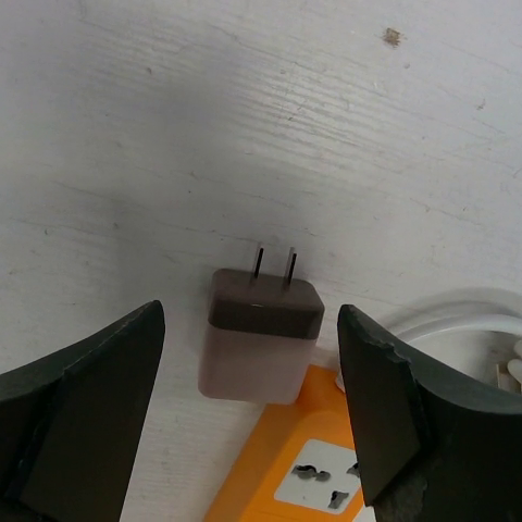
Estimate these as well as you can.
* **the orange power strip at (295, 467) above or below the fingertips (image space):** Below.
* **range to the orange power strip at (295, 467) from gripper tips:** 70 millimetres.
